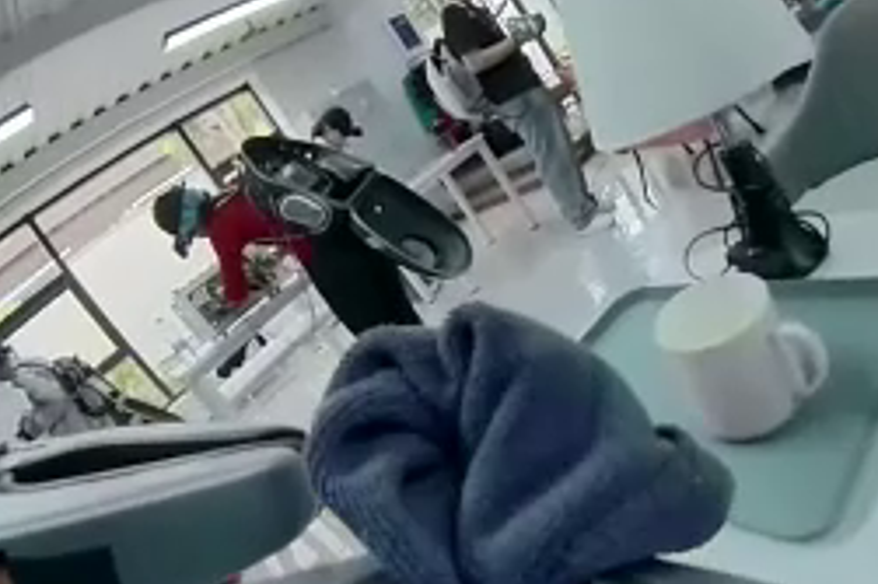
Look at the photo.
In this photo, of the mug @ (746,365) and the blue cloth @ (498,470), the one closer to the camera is the blue cloth.
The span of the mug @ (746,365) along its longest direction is 0.113m.
